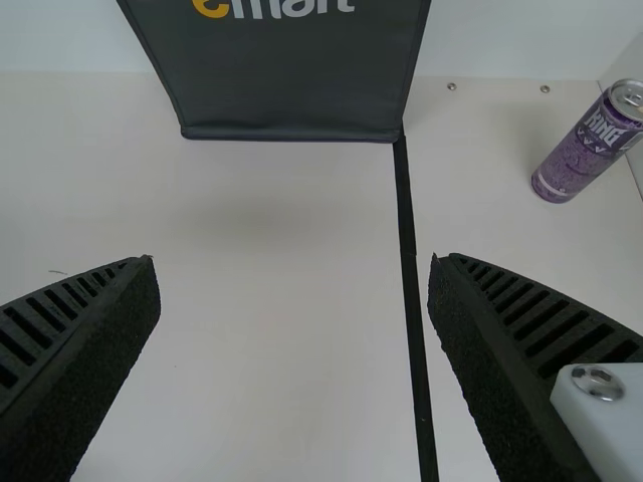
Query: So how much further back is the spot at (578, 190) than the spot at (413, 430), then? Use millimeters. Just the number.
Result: 85
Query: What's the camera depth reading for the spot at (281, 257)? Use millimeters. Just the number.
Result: 465
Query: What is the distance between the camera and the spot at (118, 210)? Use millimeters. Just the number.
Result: 489
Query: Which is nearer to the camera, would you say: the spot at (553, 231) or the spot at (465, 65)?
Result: spot at (553, 231)
